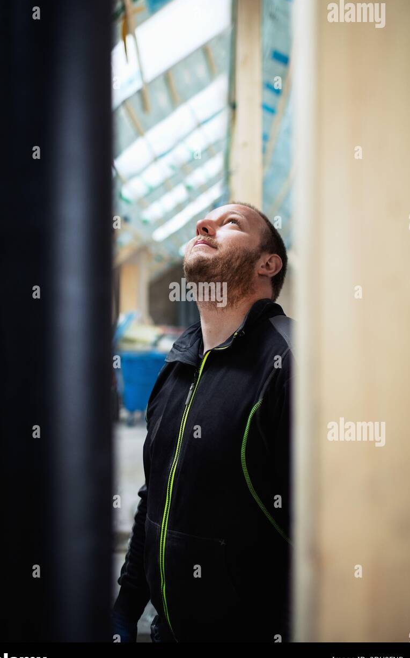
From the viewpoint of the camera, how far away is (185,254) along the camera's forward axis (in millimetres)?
1064

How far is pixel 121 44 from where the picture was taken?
2007 millimetres

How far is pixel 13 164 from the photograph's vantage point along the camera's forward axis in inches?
22.2

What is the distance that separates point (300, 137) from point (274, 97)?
3.66 metres

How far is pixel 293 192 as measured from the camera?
1.76ft

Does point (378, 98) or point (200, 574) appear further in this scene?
point (200, 574)

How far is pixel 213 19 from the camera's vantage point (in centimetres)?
303

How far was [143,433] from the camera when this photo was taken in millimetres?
4808

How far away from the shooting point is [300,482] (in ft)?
1.64

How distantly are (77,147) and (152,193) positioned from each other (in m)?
6.22

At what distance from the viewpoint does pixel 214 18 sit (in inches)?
119

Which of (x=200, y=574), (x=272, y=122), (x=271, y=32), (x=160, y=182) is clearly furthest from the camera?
(x=160, y=182)

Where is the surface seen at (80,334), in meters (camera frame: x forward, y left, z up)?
(0.55, 0.13, -0.01)

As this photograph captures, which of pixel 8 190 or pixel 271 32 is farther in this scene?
pixel 271 32

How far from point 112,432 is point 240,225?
0.69 meters

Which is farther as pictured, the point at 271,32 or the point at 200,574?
the point at 271,32

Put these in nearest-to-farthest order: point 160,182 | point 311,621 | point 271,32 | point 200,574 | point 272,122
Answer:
1. point 311,621
2. point 200,574
3. point 271,32
4. point 272,122
5. point 160,182

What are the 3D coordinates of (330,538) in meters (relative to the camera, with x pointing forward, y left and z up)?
(0.49, -0.12, -0.20)

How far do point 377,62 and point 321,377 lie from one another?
1.06 feet

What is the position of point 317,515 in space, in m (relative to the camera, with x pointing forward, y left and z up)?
(0.50, -0.11, -0.18)

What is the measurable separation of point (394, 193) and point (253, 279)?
58 cm

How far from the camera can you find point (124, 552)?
2157mm

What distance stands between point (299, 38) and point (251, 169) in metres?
1.89
